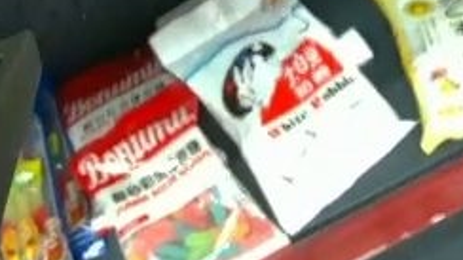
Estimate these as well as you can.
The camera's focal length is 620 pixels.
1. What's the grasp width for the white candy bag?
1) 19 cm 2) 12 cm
2
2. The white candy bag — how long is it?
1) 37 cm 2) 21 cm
2
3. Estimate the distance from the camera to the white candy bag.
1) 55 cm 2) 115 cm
1
